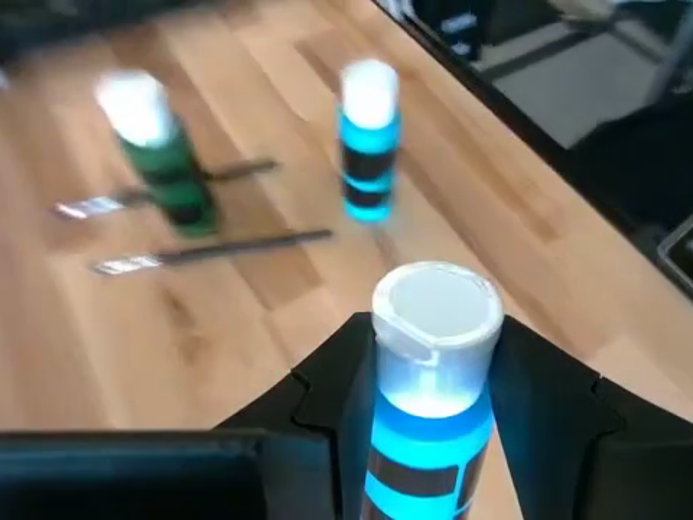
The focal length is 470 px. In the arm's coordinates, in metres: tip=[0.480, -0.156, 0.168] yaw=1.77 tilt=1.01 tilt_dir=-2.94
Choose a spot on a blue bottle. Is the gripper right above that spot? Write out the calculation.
Blue bottle: at (423, 377)
Going straight down, the gripper lands at: (434, 345)
Gap right in the picture ≈ -0.004 m
Gap up in the picture ≈ -0.013 m
Picture right, in the arm's axes = (cos(yaw), sin(yaw)) = (cos(1.77), sin(1.77)) = (-0.198, 0.980)
Picture up, in the arm's axes = (-sin(yaw), cos(yaw)) = (-0.980, -0.198)
Move = gap right * picture right + gap up * picture up = -0.004 * (-0.198, 0.980) + (-0.013) * (-0.980, -0.198) = (0.014, -0.001) m
Goal = tip + move = (0.480, -0.156) + (0.014, -0.001) = (0.494, -0.157) m
Length of the move = sqrt(0.014^2 + (-0.001)^2) = 0.014 m
Lined up (within 0.02 m)? 0.014 < 0.02, so yes
